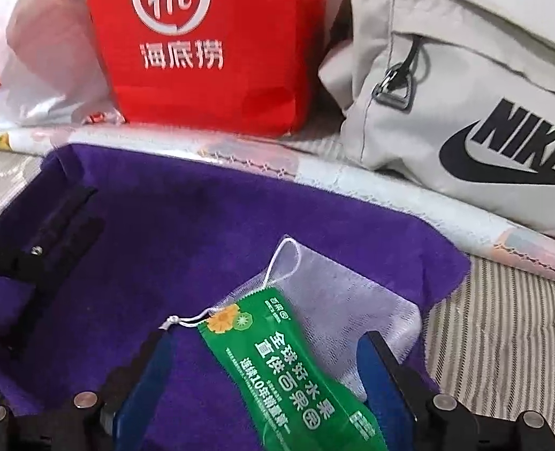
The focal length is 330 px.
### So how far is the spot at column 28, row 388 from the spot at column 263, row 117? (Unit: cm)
30.2

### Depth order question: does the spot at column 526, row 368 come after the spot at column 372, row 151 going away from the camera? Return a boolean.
false

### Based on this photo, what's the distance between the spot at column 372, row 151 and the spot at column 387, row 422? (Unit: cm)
21.8

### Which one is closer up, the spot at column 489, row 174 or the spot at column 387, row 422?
spot at column 387, row 422

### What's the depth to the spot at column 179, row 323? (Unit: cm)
19.4

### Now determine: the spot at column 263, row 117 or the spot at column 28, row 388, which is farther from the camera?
spot at column 263, row 117

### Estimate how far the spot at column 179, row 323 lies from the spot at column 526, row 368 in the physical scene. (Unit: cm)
24.9

